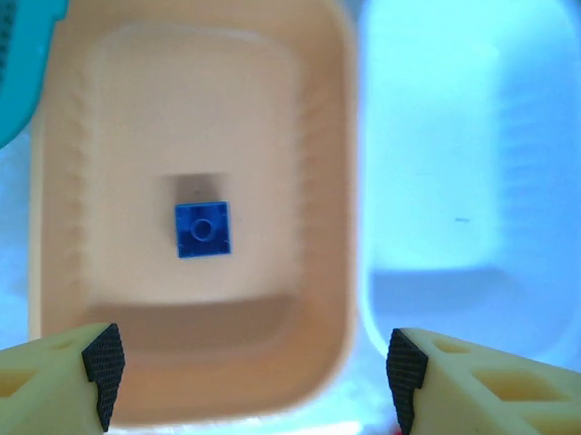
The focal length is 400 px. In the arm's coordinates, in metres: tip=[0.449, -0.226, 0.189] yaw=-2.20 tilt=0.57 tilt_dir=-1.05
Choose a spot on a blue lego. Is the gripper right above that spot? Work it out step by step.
Blue lego: pixel (202, 229)
Spot straight below the gripper: (188, 268)
Gap right in the image ~ 0.006 m
Gap up in the image ~ 0.027 m
Image right, in the arm's axes = (cos(yaw), sin(yaw)) = (cos(-2.20), sin(-2.20)) = (-0.589, -0.808)
Image up, in the arm's axes = (-sin(yaw), cos(yaw)) = (0.808, -0.589)
Move = gap right * image right + gap up * image up = 0.006 * (-0.589, -0.808) + 0.027 * (0.808, -0.589) = (0.018, -0.021) m
New position = tip + move = (0.449, -0.226) + (0.018, -0.021) = (0.467, -0.247) m
Distance to move = sqrt(0.018**2 + (-0.021)**2) = 0.028 m
Lined up (within 0.02 m)? 0.028 >= 0.02, so no
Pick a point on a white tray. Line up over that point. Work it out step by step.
White tray: pixel (462, 106)
Spot straight below the gripper: (188, 268)
Gap right in the image ~ 0.208 m
Gap up in the image ~ 0.122 m
Image right, in the arm's axes = (cos(yaw), sin(yaw)) = (cos(-2.20), sin(-2.20)) = (-0.589, -0.808)
Image up, in the arm's axes = (-sin(yaw), cos(yaw)) = (0.808, -0.589)
Move = gap right * image right + gap up * image up = 0.208 * (-0.589, -0.808) + 0.122 * (0.808, -0.589) = (-0.024, -0.240) m
New position = tip + move = (0.449, -0.226) + (-0.024, -0.240) = (0.425, -0.466) m
Distance to move = sqrt((-0.024)**2 + (-0.240)**2) = 0.241 m
Already lined up (within 0.02 m)? 0.241 >= 0.02, so no
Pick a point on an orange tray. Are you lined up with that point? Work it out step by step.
Orange tray: pixel (320, 157)
Spot straight below the gripper: (188, 268)
Gap right in the image ~ 0.076 m
Gap up in the image ~ 0.072 m
Image right, in the arm's axes = (cos(yaw), sin(yaw)) = (cos(-2.20), sin(-2.20)) = (-0.589, -0.808)
Image up, in the arm's axes = (-sin(yaw), cos(yaw)) = (0.808, -0.589)
Move = gap right * image right + gap up * image up = 0.076 * (-0.589, -0.808) + 0.072 * (0.808, -0.589) = (0.013, -0.104) m
New position = tip + move = (0.449, -0.226) + (0.013, -0.104) = (0.462, -0.330) m
Distance to move = sqrt(0.013**2 + (-0.104)**2) = 0.105 m
Lined up (within 0.02 m)? 0.105 >= 0.02, so no
